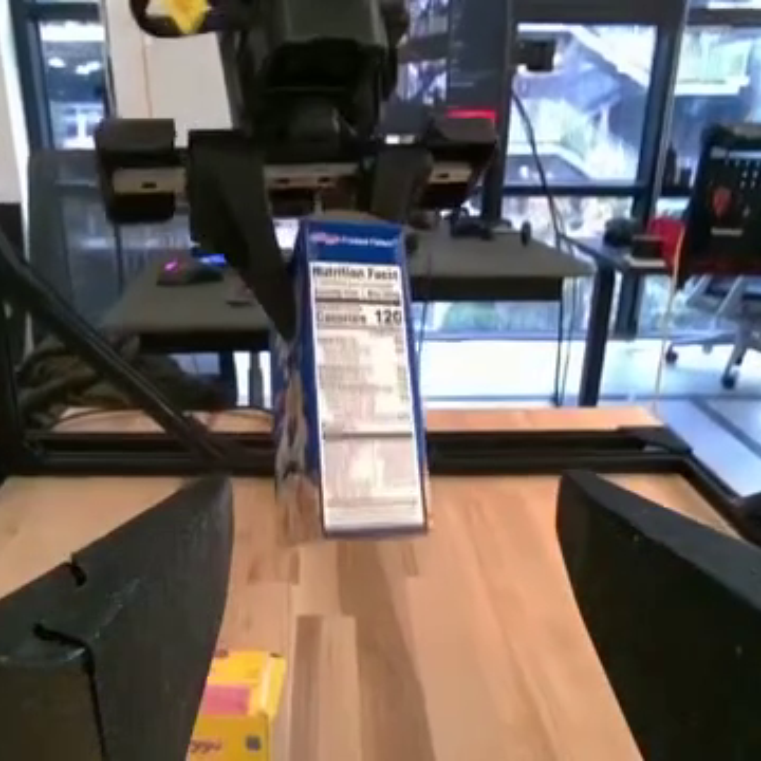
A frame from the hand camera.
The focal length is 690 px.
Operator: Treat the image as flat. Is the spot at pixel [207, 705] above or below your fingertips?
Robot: below
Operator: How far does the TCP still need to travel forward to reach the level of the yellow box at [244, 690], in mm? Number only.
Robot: 135
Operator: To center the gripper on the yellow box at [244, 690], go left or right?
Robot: left
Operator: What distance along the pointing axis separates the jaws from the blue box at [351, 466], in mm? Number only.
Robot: 119
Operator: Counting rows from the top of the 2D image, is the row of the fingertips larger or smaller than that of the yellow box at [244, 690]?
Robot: smaller
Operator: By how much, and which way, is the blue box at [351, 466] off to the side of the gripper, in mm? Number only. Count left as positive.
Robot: 6
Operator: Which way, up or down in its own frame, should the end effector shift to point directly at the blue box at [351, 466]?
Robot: down
